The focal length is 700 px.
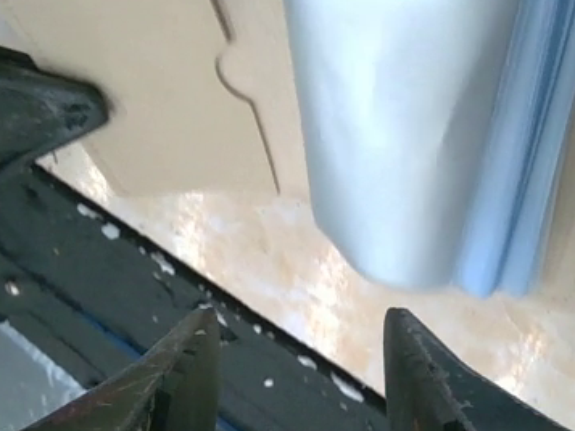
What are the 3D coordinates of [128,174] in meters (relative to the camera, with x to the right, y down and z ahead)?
(-0.054, -0.014, 0.239)

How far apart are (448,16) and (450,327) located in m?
0.107

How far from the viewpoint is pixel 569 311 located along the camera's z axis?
18.1cm

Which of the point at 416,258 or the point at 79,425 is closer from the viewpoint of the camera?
the point at 79,425

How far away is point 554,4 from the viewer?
4.98 inches

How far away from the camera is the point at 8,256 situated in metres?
0.369

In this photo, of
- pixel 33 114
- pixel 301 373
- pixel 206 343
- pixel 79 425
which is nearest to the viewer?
pixel 79 425

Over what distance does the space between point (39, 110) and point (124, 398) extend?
12.9 centimetres

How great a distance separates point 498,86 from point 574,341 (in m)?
0.082

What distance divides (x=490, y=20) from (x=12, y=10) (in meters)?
0.125

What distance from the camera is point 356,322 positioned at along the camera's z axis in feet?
0.768

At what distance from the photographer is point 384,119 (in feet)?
0.506

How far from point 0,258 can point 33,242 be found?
3.4 centimetres

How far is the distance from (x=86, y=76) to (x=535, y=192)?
12.8cm

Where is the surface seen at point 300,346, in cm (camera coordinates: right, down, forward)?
(0.5, 4.9, 25.8)

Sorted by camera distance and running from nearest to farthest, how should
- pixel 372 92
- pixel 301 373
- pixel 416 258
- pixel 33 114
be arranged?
1. pixel 372 92
2. pixel 416 258
3. pixel 33 114
4. pixel 301 373

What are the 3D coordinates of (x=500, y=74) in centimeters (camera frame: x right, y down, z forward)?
(4.3, -2.9, 13.9)

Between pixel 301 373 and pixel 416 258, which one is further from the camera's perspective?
pixel 301 373

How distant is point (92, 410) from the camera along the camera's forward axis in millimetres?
90

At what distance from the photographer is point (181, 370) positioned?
0.341 ft

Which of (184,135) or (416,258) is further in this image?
(184,135)

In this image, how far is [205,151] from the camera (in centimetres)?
22.5

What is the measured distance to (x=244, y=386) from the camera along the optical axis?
0.288 metres
